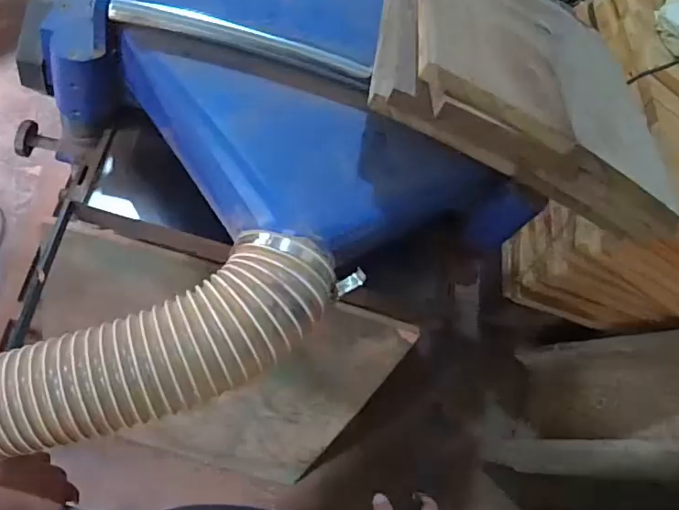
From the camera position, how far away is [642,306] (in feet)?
4.171

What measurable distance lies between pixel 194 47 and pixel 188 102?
0.243ft

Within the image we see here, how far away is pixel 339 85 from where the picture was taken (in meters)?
0.630

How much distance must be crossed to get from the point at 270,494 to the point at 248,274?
49.58 inches

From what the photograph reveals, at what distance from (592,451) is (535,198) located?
96.4cm

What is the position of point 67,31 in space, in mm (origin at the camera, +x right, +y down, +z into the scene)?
(-312, -285, 596)

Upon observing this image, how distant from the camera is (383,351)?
110.3cm

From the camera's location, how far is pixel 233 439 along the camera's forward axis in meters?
1.281

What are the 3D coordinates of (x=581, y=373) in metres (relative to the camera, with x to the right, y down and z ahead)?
(0.698, 0.301, 1.459)

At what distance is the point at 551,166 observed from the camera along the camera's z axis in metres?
0.546

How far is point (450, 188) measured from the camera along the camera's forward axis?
70.7 centimetres

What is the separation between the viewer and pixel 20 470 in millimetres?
529

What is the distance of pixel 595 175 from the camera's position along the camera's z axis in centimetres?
54.3

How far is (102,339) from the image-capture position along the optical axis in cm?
48.0

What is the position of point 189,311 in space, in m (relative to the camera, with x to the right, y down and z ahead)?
(-0.137, 0.052, 0.506)
